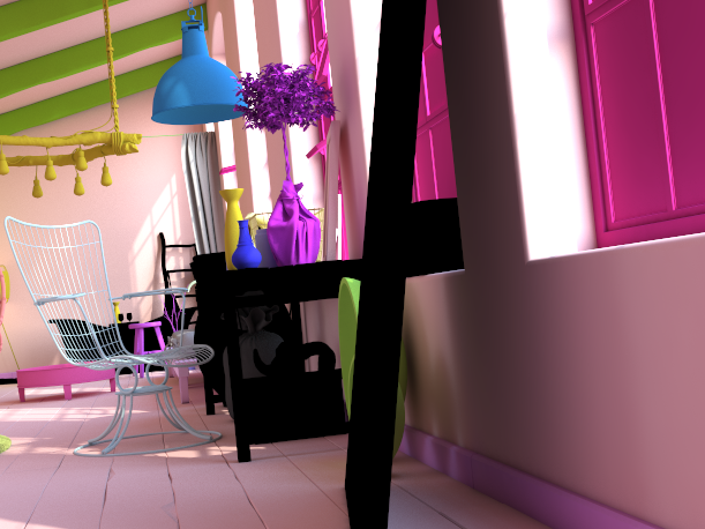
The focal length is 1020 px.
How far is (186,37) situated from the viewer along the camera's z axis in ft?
17.6

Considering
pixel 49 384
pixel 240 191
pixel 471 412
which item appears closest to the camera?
pixel 471 412

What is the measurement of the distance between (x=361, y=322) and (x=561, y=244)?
0.77 meters

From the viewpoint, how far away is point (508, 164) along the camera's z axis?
2853 millimetres

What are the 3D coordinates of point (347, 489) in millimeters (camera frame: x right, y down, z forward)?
(-16, 705, 3225)

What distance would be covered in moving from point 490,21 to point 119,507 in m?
2.03

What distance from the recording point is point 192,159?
38.2ft

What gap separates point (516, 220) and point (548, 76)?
1.30 ft

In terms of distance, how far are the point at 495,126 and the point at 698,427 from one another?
1.18 m

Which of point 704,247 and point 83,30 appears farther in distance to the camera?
point 83,30

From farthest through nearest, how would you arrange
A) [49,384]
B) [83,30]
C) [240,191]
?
1. [83,30]
2. [49,384]
3. [240,191]

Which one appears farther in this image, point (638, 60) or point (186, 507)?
point (186, 507)

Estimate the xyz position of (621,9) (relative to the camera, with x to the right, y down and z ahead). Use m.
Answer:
(0.67, -0.64, 2.61)

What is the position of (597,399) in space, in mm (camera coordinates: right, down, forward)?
(568, 314, 2438)

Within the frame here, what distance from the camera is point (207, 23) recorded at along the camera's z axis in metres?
11.5

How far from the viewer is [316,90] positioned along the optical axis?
4.61 m

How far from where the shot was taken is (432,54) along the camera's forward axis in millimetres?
4157

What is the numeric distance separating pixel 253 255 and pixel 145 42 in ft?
24.7

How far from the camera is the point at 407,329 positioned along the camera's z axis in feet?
13.3

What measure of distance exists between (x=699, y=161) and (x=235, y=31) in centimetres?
703

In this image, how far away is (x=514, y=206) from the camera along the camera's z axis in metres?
2.84

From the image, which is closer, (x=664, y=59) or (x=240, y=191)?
(x=664, y=59)

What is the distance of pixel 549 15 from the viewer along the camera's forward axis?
283cm
